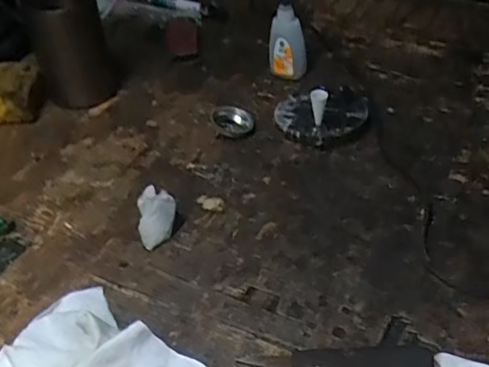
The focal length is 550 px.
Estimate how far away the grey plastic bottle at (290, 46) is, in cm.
62.7
